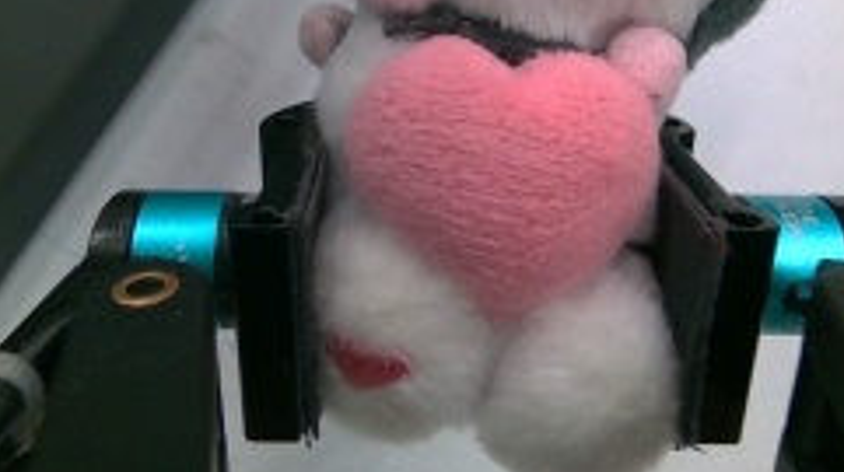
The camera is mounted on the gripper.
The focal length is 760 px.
- Do you know how wide the pink heart is?
- 1.2 in
